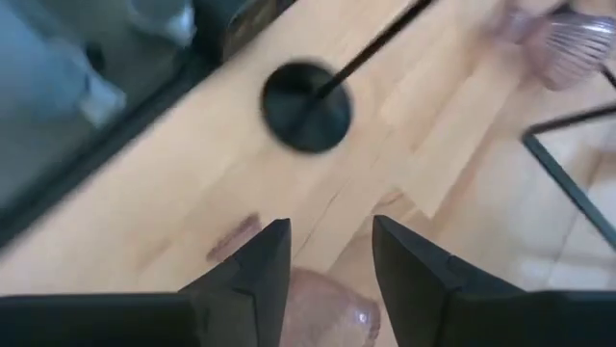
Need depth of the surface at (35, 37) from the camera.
17.9 cm or so.
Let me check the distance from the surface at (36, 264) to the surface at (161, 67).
Close to 13.2 cm.
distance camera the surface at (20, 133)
About 17.2 cm.
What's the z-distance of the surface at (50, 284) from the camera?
Somewhere near 16.7 cm.
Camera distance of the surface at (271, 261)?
Somewhere near 7.0 cm.
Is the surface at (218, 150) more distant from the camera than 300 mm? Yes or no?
No
